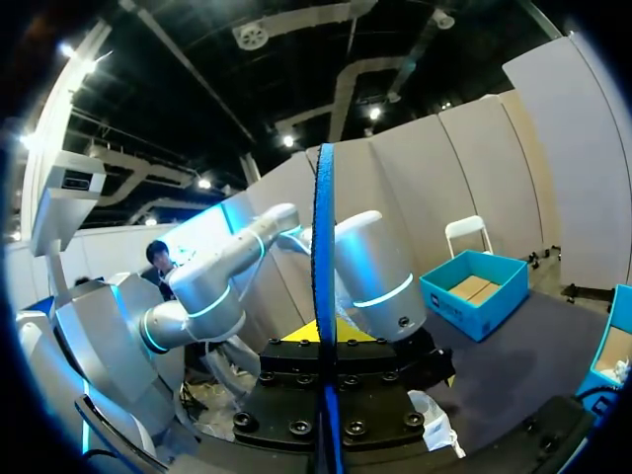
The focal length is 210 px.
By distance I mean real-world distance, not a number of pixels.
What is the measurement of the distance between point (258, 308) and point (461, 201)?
2399 mm

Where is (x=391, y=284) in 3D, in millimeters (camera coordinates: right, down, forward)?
(81, 55, 262)

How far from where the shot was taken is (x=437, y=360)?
0.280 m

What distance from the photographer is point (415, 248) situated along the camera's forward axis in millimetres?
2061

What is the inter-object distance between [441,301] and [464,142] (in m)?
1.804

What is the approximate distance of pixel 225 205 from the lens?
6.387 feet

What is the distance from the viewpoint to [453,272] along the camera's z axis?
83.1 centimetres

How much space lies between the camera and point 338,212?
5.760ft

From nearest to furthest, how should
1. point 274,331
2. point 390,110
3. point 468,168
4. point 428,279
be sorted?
point 428,279 < point 468,168 < point 274,331 < point 390,110

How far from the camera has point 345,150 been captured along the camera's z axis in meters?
1.806

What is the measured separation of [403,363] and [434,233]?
1965 mm

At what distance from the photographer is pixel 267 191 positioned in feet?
6.290

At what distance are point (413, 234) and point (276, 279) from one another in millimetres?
1506

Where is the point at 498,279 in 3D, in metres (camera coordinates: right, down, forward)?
(0.703, 0.154, 0.648)

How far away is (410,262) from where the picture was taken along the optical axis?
2.050 meters

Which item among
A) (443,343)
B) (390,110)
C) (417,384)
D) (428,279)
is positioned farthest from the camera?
(390,110)

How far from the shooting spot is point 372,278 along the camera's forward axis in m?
0.264

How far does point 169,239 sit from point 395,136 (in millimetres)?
2596

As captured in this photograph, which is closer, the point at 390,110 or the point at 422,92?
the point at 422,92

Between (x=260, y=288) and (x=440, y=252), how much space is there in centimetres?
194.5

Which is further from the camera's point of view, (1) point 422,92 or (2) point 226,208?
(1) point 422,92

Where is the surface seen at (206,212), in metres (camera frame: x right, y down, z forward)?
(-1.229, -0.302, 1.808)

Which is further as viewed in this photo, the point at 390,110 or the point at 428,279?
the point at 390,110
